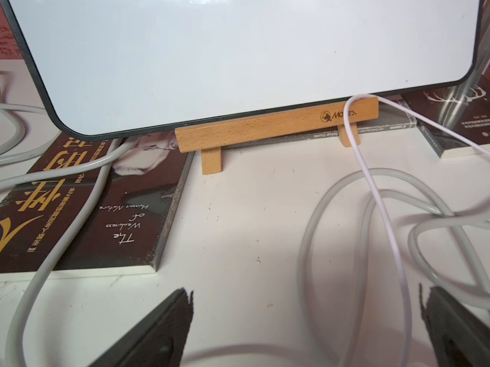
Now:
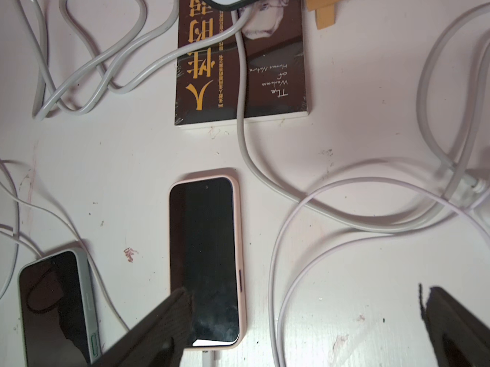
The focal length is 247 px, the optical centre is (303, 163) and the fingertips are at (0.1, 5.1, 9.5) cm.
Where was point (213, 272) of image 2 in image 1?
out of view
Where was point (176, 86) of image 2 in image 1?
out of view
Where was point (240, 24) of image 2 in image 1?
[110, 158]
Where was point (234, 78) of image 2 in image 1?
[71, 214]
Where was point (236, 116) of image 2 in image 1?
[41, 265]
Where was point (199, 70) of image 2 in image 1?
[33, 201]
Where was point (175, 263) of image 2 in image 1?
out of view
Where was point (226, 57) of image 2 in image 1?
[77, 191]
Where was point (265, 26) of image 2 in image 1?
[142, 164]
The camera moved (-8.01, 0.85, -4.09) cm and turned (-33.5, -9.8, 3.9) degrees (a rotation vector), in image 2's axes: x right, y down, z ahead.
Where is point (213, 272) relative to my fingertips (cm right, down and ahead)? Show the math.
Same point in image 1: out of view, so can't triangulate
Estimated depth ~ 23.6 cm
Right of the camera ~ -8.6 cm
Down from the camera ~ 9.7 cm
Offset = (right, down, depth) - fingertips = (-8.6, 9.7, 23.6) - (0.1, 5.1, 9.5) = (-8.7, 4.6, 14.1) cm
Would the fingertips close on that exact spot? no
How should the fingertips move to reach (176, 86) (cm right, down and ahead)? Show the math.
Same point in image 1: out of view, so can't triangulate
Estimated depth ~ 27.6 cm
Right of the camera ~ -14.3 cm
Down from the camera ~ -8.0 cm
Offset = (right, down, depth) - fingertips = (-14.3, -8.0, 27.6) - (0.1, 5.1, 9.5) = (-14.4, -13.1, 18.1) cm
Would the fingertips close on that exact spot? no
